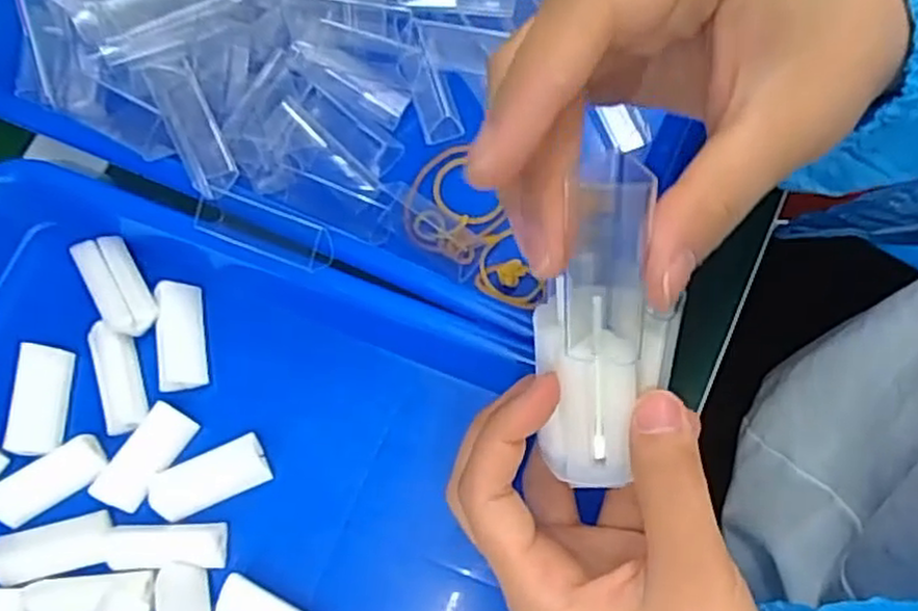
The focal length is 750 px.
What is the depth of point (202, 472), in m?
0.31
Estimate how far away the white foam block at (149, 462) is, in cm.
31.0
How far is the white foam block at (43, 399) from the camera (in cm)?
31.5
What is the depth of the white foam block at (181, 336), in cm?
32.5
